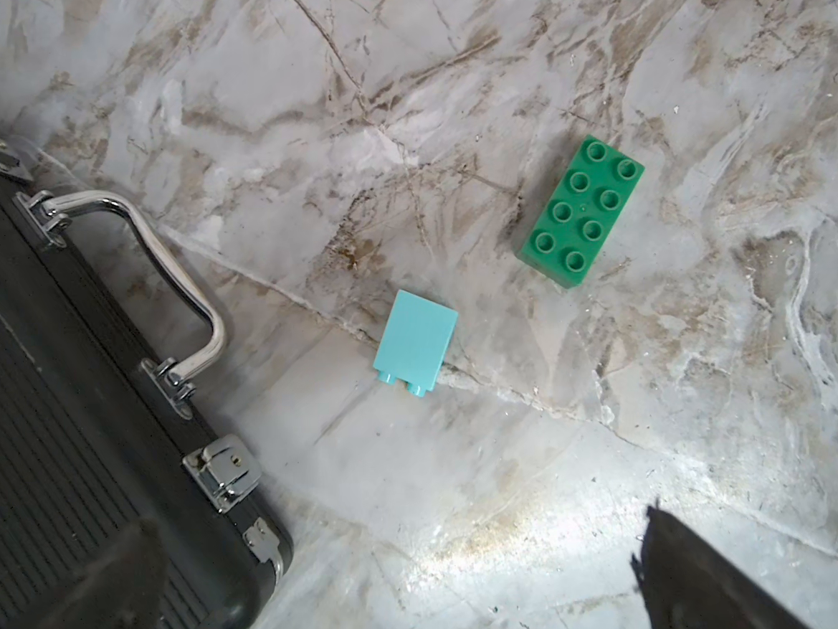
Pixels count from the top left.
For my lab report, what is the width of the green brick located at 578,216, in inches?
around 1.2 inches
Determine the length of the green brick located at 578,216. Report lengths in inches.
around 2.6 inches
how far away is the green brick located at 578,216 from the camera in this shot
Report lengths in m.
around 0.233 meters
